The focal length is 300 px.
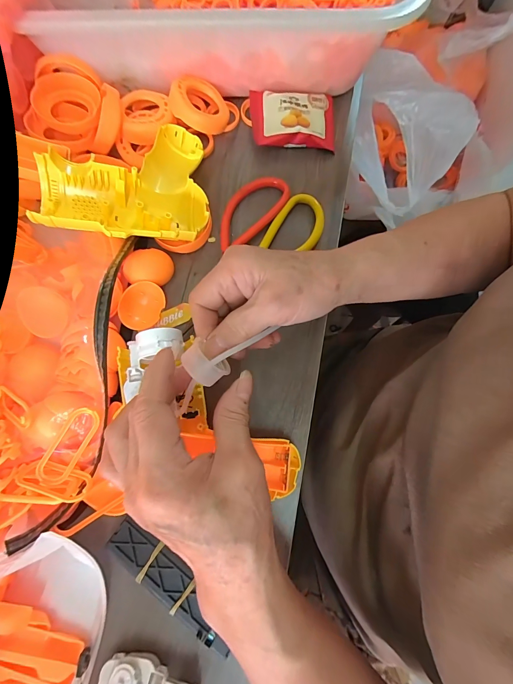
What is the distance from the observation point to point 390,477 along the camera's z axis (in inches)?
9.07

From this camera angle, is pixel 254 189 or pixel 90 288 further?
pixel 254 189

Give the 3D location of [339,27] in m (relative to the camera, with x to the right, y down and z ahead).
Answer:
(0.067, -0.251, 0.242)

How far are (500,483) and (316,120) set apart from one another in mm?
339

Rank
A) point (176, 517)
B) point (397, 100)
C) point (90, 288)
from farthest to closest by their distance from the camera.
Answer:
point (397, 100), point (90, 288), point (176, 517)

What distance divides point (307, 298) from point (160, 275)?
149 mm

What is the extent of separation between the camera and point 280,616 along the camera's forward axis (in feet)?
0.49

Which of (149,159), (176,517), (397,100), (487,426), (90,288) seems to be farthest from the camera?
(397,100)

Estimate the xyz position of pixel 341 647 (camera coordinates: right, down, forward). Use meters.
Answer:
(0.051, 0.184, 0.182)

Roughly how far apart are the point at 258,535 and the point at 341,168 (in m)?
0.33

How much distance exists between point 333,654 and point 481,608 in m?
0.09

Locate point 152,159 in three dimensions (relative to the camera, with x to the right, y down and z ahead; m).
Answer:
(-0.095, -0.166, 0.276)

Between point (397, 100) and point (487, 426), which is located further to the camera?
point (397, 100)

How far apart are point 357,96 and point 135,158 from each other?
244mm

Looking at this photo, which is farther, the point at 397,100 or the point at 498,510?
the point at 397,100

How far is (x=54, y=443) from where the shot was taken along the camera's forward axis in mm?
209

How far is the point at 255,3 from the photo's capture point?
1.005 feet

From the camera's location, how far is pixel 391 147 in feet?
1.94

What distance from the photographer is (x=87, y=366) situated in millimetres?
229

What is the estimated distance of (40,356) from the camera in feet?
0.79

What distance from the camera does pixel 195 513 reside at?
0.14m

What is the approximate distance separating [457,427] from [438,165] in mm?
407

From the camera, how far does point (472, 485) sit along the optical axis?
0.15 meters
